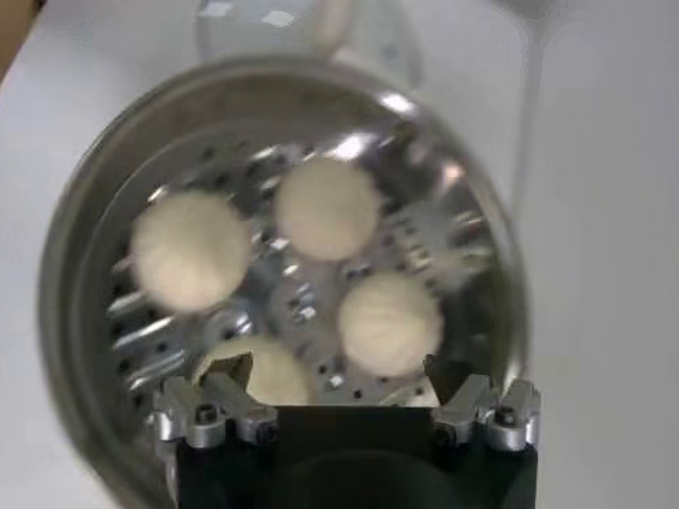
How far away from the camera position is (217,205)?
284 millimetres

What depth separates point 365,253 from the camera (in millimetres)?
357

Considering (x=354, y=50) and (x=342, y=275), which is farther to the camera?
(x=354, y=50)

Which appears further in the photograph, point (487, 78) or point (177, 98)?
point (487, 78)

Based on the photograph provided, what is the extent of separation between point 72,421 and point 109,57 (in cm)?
40.8

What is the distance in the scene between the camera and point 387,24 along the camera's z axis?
607 millimetres

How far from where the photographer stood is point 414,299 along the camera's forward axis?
31.4 centimetres

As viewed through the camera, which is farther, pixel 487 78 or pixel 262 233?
pixel 487 78

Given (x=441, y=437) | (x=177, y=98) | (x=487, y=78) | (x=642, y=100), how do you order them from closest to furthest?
(x=441, y=437) < (x=177, y=98) < (x=642, y=100) < (x=487, y=78)

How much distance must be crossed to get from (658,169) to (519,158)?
0.641ft

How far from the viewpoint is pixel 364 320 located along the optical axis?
309 millimetres

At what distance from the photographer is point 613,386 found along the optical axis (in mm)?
444

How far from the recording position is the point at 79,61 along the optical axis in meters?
0.453

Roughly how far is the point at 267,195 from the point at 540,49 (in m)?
0.592

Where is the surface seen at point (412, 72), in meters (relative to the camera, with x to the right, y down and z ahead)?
(0.097, -0.242, 0.607)

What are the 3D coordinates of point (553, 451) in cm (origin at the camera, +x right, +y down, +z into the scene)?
(20.7, 19.1, 44.4)

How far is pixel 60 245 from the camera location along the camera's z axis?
0.716ft

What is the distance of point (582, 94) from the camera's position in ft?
1.942

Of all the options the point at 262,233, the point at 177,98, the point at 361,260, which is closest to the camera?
the point at 177,98

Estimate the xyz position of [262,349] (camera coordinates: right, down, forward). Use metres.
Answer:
(-0.053, 0.065, 0.306)

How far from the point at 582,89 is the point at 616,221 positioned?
21.2cm

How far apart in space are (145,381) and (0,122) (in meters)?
0.319

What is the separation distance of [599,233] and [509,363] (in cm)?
27.7
